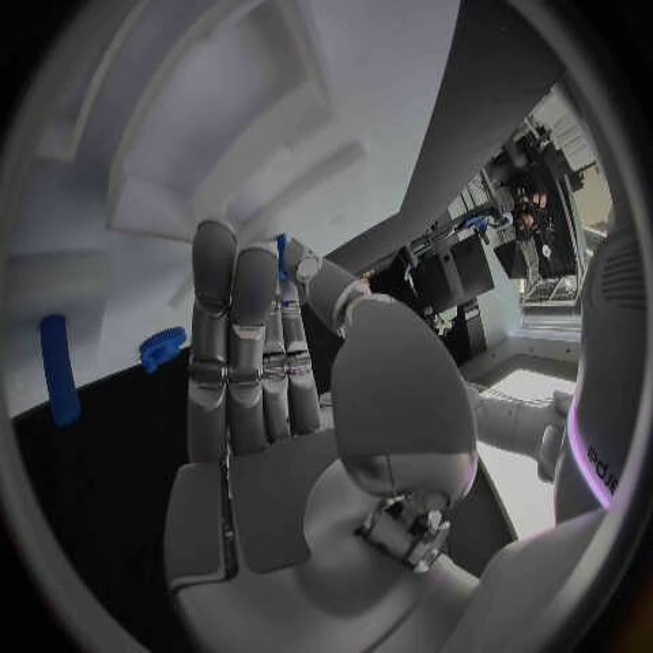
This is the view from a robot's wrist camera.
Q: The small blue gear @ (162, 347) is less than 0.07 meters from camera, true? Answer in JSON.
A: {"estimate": false}
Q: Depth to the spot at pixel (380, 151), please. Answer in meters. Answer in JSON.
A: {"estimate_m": 0.092}
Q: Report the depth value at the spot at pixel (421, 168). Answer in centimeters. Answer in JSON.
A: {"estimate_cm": 13.4}
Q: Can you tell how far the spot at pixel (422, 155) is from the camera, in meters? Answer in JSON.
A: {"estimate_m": 0.117}
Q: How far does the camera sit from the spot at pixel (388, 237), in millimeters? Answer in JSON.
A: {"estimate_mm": 347}
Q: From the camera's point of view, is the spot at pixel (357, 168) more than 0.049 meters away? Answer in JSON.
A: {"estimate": true}
